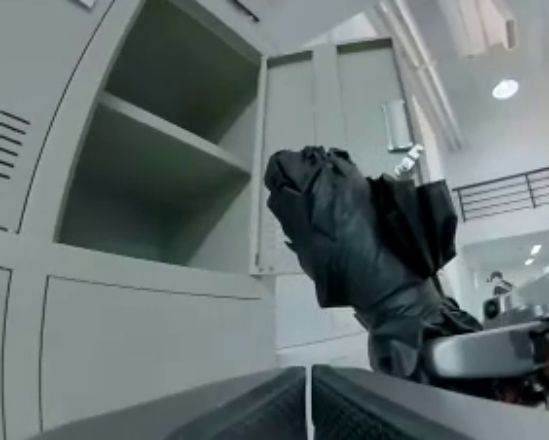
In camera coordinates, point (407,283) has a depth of 19.2 centimeters.
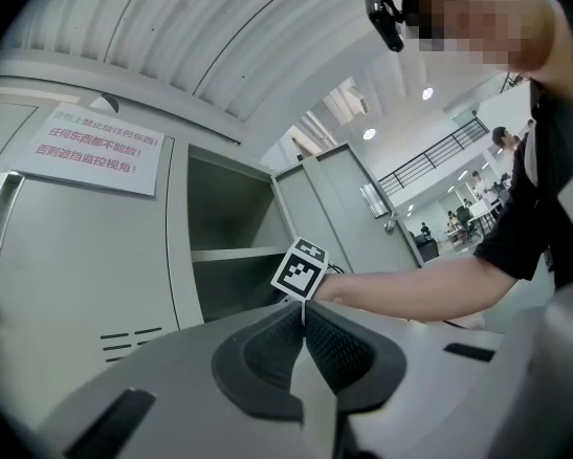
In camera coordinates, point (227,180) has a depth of 42.1 centimeters.
